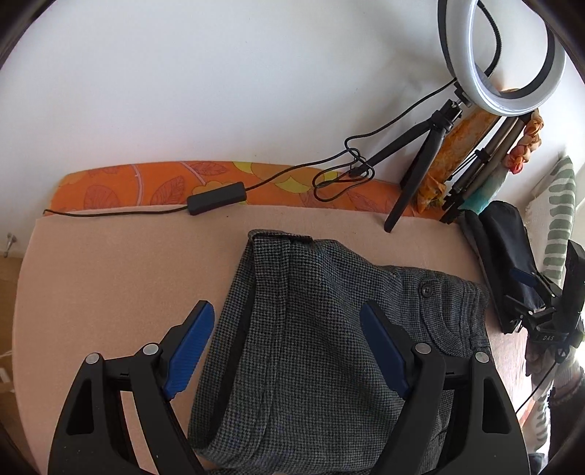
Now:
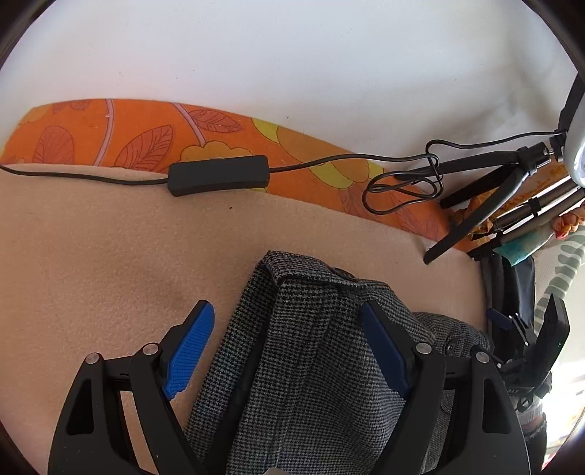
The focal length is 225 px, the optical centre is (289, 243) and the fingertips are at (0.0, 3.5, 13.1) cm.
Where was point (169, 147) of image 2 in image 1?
[183, 189]
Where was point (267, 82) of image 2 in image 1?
[235, 136]
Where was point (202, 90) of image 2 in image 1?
[196, 150]
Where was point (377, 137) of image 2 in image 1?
[320, 150]
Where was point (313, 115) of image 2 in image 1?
[271, 149]
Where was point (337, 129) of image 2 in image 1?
[290, 154]
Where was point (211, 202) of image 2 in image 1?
[215, 215]
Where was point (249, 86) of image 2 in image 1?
[225, 141]
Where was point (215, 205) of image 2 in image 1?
[218, 216]
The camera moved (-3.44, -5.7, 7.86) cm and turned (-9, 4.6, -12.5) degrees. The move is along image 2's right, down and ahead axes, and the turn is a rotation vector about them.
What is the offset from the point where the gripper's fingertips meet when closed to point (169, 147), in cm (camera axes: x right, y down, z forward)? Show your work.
Same point in image 1: (183, 189)
Lens distortion: too large to triangulate
Estimated depth ≈ 13.6 cm
Right of the camera ≈ -8.7 cm
Down from the camera ≈ -7.0 cm
Offset = (right, down, depth) - fingertips = (-8.7, -7.0, 13.6) - (0.0, 3.5, 13.1) = (-8.7, -10.5, 0.5) cm
Between the fingers? no
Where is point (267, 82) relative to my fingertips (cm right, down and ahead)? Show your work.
Same point in image 1: (235, 136)
Lens distortion: large, but it has little effect on this depth
Corrected for the turn = (235, 136) rotated by (9, -4.6, 12.5) degrees = (241, 73)
Shift in x = 241 - 267 = -26 px
Pixels from centre = 241 - 289 = -48 px
Depth = (focal length × move right - pixels from centre × move ahead) / shift = (225 × (-3.44) - (-48) × 7.86) / (-26) = (-774 - (-377.28)) / (-26) = -396.72 / (-26) = 15.3 cm
Right of the camera ≈ -1.9 cm
Down from the camera ≈ -13.5 cm
Offset = (right, down, depth) - fingertips = (-1.9, -13.5, 15.3) - (0.0, 3.5, 13.1) = (-1.9, -17.0, 2.2) cm
Between the fingers? no
